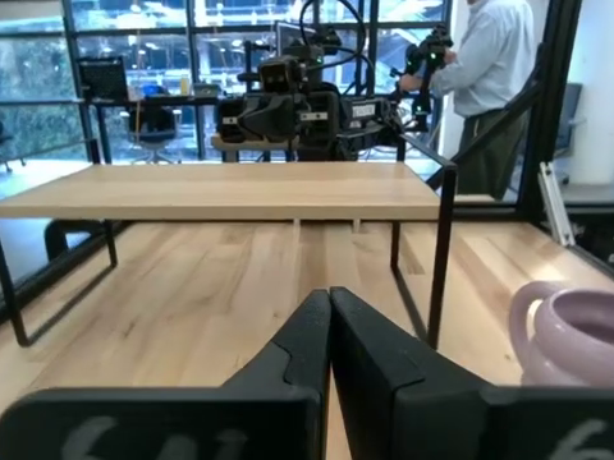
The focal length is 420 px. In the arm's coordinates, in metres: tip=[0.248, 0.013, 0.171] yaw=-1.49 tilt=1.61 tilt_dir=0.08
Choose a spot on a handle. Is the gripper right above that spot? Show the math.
Handle: pixel (537, 286)
Where the gripper would land: below the picture
Offset right in the picture ≈ 0.181 m
Offset up in the picture ≈ 0.194 m
Picture right, in the arm's axes = (cos(yaw), sin(yaw)) = (cos(-1.49), sin(-1.49)) = (0.081, -0.997)
Picture up, in the arm's axes = (-sin(yaw), cos(yaw)) = (0.997, 0.081)
Move = offset right * picture right + offset up * picture up = 0.181 * (0.081, -0.997) + 0.194 * (0.997, 0.081) = (0.208, -0.165) m
New position = tip + move = (0.248, 0.013) + (0.208, -0.165) = (0.456, -0.152) m
Distance to move = sqrt(0.208^2 + (-0.165)^2) = 0.265 m
Lined up (within 0.02 m)? 0.265 >= 0.02, so no
